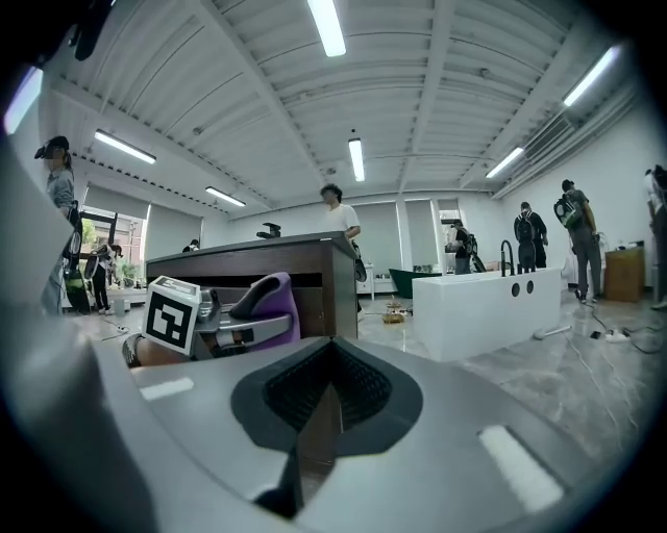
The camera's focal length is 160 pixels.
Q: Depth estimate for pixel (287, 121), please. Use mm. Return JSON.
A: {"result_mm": 1754}
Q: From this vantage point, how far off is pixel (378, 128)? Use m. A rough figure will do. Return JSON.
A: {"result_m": 2.10}
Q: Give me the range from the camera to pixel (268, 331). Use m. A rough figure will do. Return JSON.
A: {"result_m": 0.19}
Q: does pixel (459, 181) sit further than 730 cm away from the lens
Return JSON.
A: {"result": false}
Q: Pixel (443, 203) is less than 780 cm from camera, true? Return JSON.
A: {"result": true}
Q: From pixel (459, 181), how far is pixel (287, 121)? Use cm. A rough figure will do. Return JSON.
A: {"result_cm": 447}
